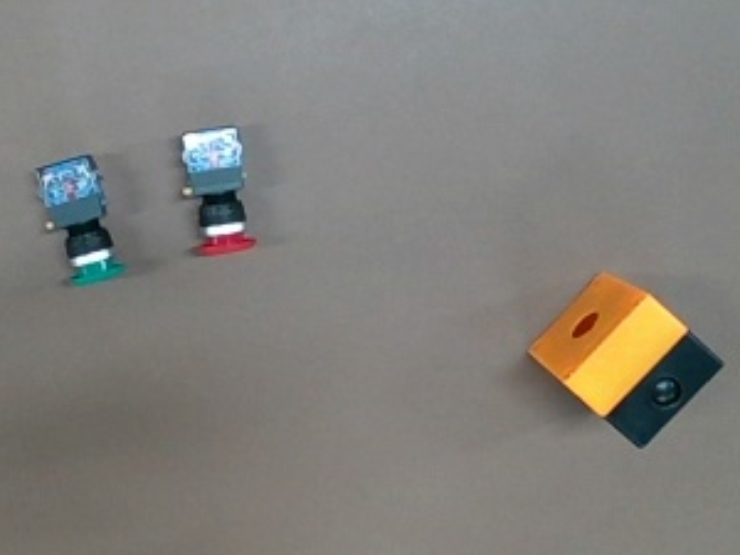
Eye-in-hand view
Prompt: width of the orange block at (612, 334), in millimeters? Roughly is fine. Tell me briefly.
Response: It's about 71 millimetres across.

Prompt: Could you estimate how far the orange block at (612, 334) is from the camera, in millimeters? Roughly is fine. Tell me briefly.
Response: 555 millimetres or so.

